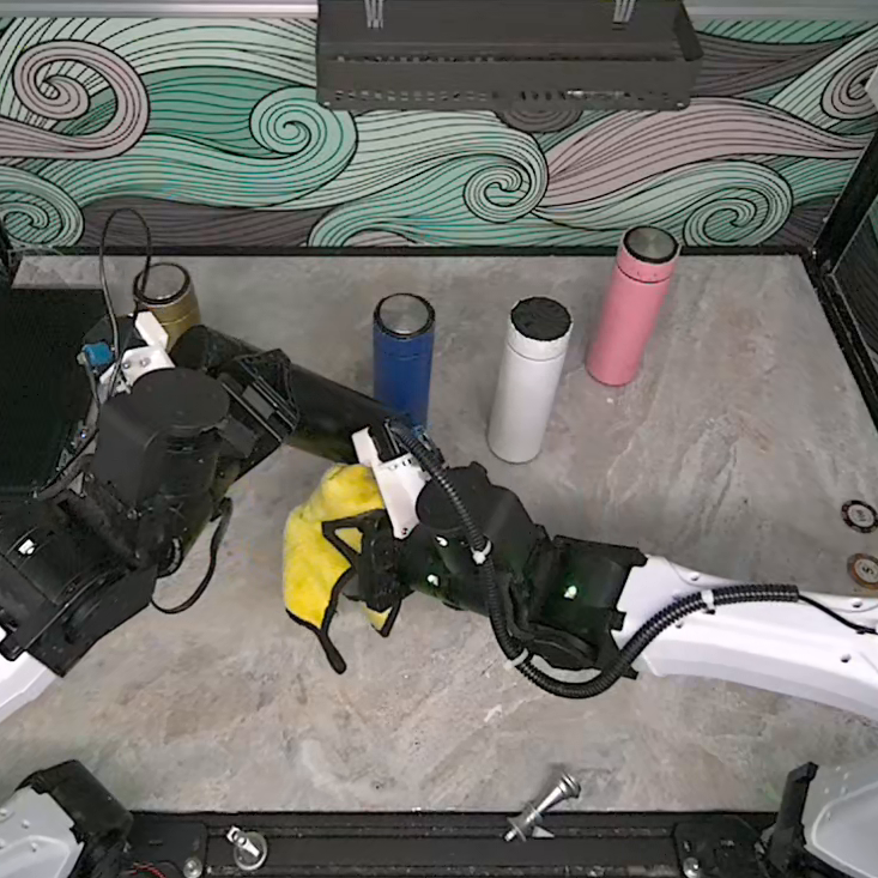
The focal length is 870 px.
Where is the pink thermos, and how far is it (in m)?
(630, 310), 0.997 m
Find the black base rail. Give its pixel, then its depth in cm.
(189, 871), 74.3 cm
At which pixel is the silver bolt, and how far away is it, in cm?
(567, 787), 77.1 cm
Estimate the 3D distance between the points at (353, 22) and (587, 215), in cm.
46.4
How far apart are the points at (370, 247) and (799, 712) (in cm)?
77.1
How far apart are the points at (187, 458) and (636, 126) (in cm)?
85.3
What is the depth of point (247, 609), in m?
0.90
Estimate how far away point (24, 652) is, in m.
0.44
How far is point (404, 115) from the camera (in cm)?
110.9
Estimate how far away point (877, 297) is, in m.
1.17
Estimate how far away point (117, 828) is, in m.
0.66
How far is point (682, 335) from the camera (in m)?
1.14
